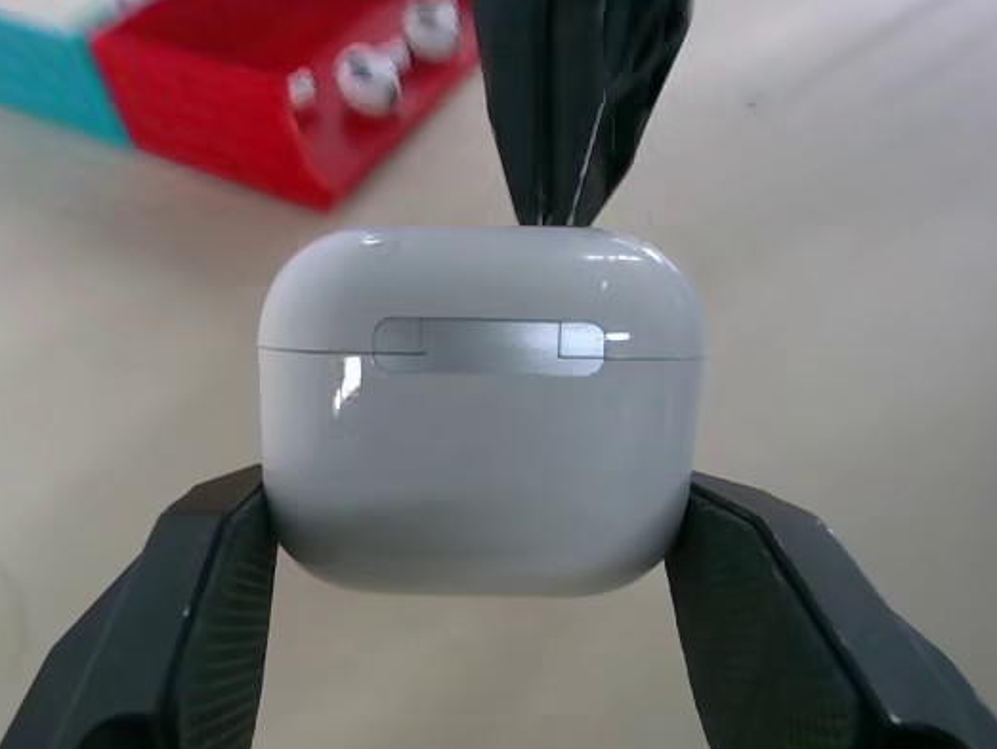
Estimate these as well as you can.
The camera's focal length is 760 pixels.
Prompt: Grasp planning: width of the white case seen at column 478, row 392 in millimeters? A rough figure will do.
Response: 50 mm

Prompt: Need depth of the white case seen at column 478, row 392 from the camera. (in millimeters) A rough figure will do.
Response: 82 mm

